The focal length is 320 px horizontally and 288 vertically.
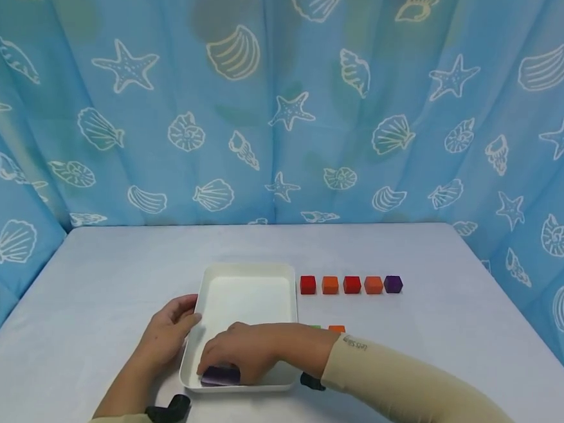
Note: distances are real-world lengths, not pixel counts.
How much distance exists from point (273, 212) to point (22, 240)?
520mm

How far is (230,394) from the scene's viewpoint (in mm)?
483

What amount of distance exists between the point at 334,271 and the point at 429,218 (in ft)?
1.202

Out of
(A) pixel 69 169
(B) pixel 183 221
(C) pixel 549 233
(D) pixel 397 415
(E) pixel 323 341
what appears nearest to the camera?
(D) pixel 397 415

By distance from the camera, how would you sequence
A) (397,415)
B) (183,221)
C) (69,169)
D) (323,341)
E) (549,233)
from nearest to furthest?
1. (397,415)
2. (323,341)
3. (549,233)
4. (69,169)
5. (183,221)

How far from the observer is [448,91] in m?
0.636

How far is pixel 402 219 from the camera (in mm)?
868

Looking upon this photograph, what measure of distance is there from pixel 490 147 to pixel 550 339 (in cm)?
47.4

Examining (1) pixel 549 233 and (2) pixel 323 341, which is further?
(1) pixel 549 233

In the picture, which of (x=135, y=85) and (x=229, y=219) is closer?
(x=135, y=85)

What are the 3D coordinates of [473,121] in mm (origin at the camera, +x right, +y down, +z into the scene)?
(425, -221, 695)

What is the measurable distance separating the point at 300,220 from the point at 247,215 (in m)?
0.139

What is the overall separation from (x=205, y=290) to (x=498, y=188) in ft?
2.459

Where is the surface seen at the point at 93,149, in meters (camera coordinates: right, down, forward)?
(-0.387, -0.139, 0.673)

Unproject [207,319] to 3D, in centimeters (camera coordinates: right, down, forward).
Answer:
(-14.1, 22.7, 60.4)

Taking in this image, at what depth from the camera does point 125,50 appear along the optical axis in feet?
1.790

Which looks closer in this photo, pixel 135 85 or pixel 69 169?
pixel 135 85

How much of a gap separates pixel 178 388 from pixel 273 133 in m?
0.541

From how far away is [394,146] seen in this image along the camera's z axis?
708mm

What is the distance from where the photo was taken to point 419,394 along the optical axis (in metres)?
0.343

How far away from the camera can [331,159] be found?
0.720 m

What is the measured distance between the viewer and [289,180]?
767 mm

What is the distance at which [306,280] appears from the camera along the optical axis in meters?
0.666
